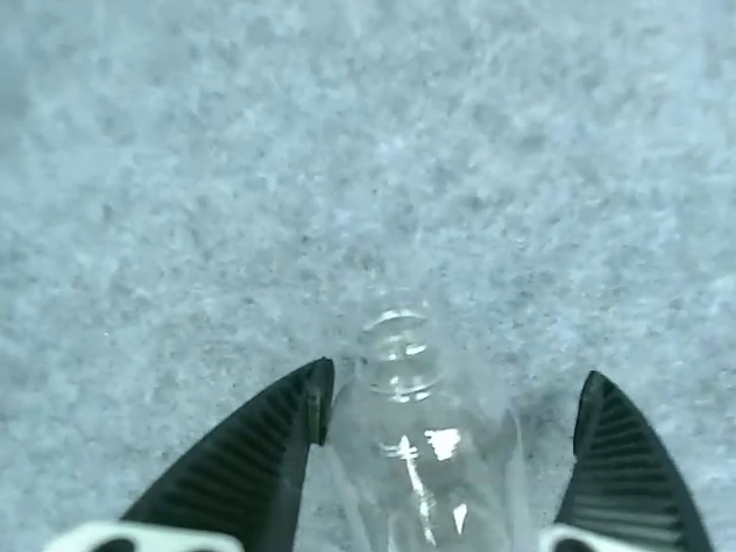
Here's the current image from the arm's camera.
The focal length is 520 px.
### Is the point at (719,401) more than 20 centimeters from where the picture was taken?
no

### Is the point at (188,181) more than 5.2 centimeters from where the picture was taken?
yes

### Is the point at (46,429) more than 7 centimeters from where the picture was taken?
yes

### Is the point at (650,186) more than 20 centimeters from where the picture was taken?
no

### Is the point at (550,271) more than 19 centimeters from where the picture was taken?
no

### Is the point at (178,65) more than 6.9 centimeters from where the picture was taken?
yes

